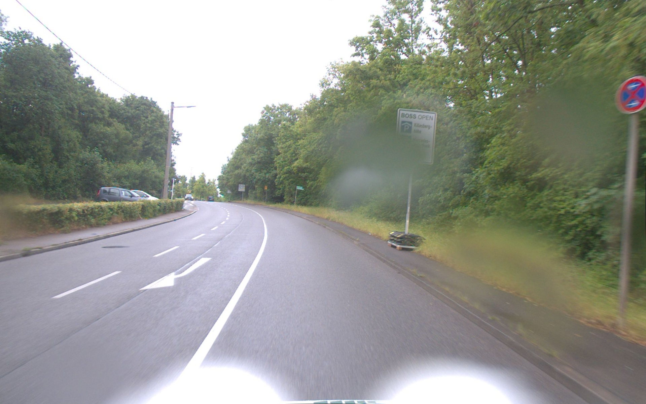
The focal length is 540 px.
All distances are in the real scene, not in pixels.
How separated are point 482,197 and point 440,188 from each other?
3.04m

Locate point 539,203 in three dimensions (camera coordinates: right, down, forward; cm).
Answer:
(547, 11, 1409)

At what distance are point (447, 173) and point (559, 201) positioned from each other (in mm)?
10722

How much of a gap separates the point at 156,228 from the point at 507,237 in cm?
1788

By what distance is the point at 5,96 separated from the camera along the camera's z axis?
49397 mm

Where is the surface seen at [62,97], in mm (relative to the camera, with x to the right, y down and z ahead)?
(-25323, -9178, 51761)

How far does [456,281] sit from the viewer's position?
1006 centimetres

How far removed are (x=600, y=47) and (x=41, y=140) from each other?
52142 millimetres

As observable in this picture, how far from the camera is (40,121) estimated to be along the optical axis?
165 ft

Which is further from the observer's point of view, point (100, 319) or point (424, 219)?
point (424, 219)

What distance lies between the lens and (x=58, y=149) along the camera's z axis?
56.0 meters

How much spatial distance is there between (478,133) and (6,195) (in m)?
38.7

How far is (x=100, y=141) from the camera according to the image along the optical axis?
64075 mm

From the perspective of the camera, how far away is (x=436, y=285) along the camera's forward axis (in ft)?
30.7

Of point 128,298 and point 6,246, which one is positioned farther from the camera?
point 6,246

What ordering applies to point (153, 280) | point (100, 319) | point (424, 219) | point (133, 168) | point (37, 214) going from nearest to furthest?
point (100, 319) → point (153, 280) → point (37, 214) → point (424, 219) → point (133, 168)

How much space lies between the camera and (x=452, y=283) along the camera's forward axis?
9.86 m

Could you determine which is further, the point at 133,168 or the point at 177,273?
the point at 133,168

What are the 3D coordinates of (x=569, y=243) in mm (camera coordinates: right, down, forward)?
(5556, 985, 12517)

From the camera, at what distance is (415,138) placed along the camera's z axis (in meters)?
17.4

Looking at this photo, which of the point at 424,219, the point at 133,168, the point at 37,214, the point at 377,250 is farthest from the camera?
the point at 133,168

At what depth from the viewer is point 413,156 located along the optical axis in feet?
56.9

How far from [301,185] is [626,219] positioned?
62.9 metres
